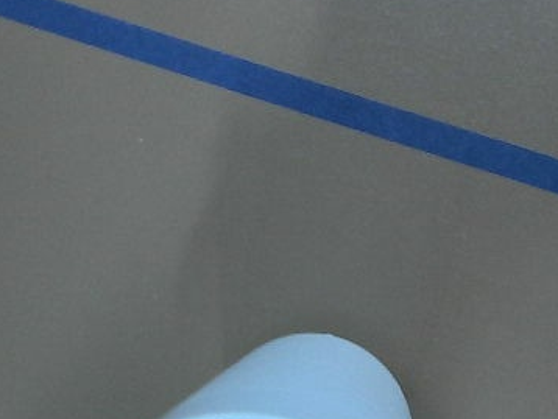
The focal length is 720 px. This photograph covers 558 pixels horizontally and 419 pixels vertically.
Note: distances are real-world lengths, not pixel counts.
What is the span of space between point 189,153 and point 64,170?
0.044 metres

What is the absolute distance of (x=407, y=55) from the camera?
9.31 inches

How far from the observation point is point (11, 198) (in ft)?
0.868

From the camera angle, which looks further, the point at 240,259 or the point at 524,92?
the point at 240,259

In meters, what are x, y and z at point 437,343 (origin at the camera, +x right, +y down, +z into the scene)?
(0.054, 0.045, 0.243)

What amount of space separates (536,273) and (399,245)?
0.153ft

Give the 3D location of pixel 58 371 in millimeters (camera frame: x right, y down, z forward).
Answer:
(-76, 56, 267)

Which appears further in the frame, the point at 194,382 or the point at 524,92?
the point at 194,382

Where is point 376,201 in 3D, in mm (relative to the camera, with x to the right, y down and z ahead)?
(33, -3, 242)

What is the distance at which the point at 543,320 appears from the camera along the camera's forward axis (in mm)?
235

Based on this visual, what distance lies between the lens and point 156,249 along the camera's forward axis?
0.845 feet

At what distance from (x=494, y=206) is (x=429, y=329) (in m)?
0.047

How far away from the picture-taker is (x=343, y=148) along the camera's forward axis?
0.243m

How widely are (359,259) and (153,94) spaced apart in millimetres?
91

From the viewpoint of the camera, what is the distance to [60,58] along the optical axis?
0.257m

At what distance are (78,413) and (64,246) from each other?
59mm

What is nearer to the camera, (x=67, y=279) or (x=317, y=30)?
(x=317, y=30)

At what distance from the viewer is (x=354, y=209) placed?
0.244 metres

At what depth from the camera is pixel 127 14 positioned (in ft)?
0.827

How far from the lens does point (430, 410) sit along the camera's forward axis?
9.64 inches
